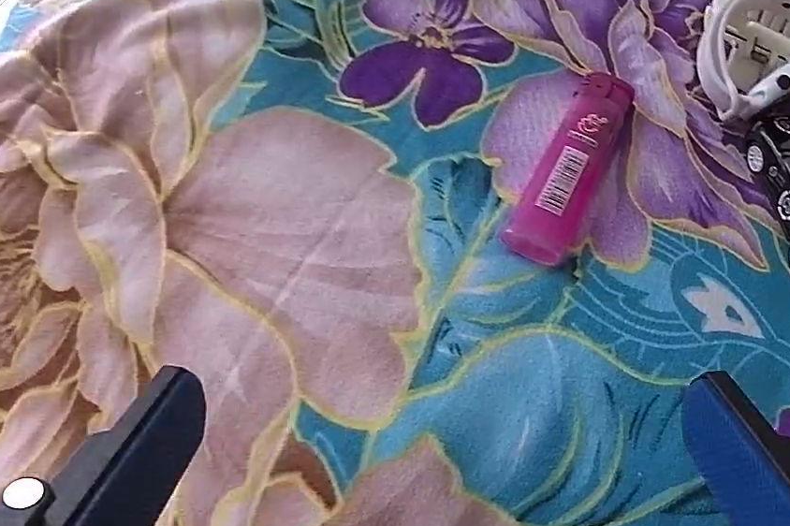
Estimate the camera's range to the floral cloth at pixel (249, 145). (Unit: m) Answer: 0.189
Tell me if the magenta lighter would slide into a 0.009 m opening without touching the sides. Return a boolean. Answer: False
